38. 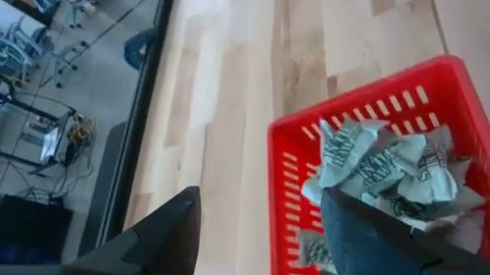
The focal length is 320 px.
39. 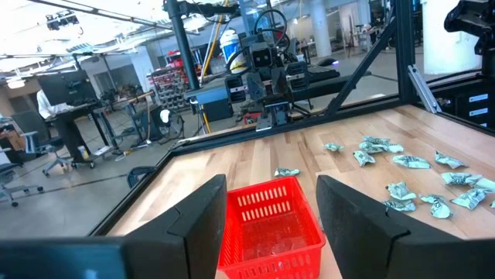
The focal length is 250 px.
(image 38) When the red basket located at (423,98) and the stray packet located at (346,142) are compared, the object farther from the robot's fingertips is the red basket.
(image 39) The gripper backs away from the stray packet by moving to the left.
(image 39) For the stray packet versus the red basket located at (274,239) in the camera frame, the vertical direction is up.
